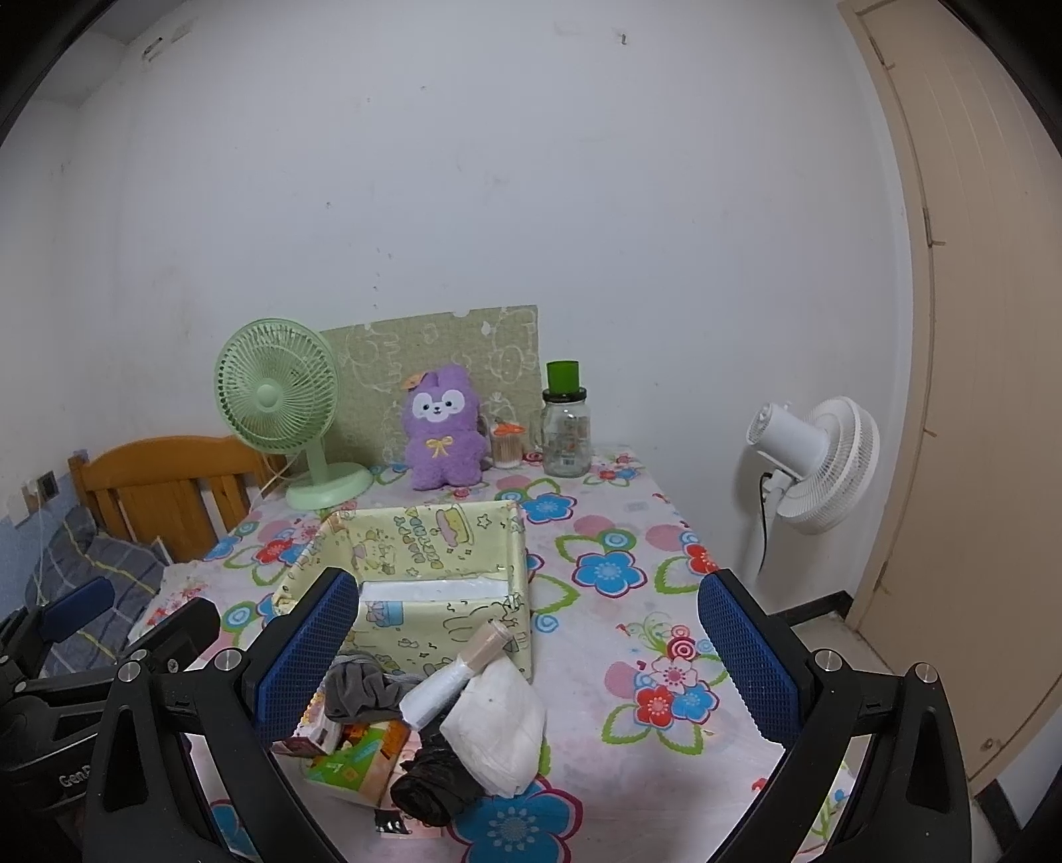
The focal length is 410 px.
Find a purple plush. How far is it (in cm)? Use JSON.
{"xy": [444, 451], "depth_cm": 64.6}
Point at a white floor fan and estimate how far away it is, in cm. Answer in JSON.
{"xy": [824, 457], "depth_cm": 61.6}
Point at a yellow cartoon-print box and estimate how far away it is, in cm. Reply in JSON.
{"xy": [437, 570], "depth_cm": 40.6}
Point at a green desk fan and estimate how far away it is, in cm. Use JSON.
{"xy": [274, 372], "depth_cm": 49.9}
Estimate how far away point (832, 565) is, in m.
1.006
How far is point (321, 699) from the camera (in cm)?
22.5
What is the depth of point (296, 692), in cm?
6.8
